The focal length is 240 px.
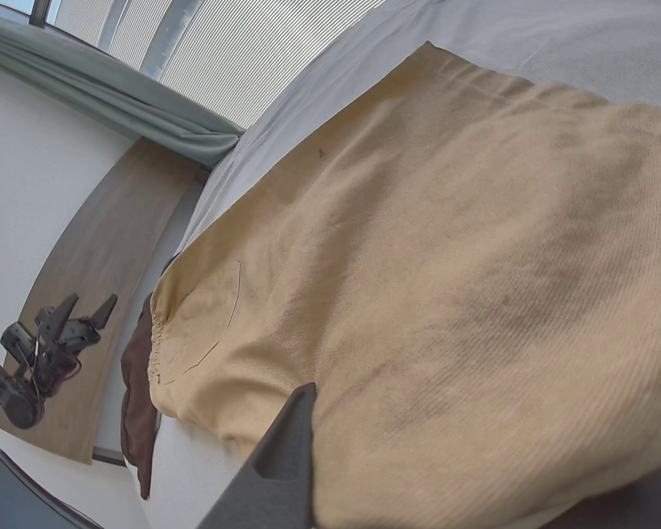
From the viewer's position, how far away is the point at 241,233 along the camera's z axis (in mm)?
262

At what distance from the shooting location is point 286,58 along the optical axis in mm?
864

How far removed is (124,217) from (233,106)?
2.483ft

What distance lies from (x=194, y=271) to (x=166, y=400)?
17.7cm

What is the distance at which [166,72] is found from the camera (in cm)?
80.1

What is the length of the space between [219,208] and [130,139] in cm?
107.3

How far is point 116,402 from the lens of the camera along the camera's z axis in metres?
0.569

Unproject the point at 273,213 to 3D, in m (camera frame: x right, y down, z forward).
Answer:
(-0.059, -0.053, 0.238)

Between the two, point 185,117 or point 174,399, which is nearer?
point 174,399

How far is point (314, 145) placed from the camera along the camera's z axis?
0.225m

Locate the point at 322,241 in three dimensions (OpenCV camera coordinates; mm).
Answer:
(-5, -15, 156)

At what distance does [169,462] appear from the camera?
221 mm

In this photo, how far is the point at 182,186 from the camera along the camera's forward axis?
3.567 ft

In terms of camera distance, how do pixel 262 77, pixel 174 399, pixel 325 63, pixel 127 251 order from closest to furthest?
pixel 174 399 → pixel 325 63 → pixel 127 251 → pixel 262 77

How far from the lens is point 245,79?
3.013 feet

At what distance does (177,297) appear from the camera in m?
0.321

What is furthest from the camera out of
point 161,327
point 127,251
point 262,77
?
point 262,77

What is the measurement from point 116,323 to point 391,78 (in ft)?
3.459

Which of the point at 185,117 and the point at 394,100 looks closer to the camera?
the point at 394,100

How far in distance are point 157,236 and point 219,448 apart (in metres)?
1.056

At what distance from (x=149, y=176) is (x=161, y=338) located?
106.3cm

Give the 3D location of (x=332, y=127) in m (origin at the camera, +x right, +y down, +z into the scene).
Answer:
(0.003, -0.136, 0.217)

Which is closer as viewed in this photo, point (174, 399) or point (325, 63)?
point (174, 399)
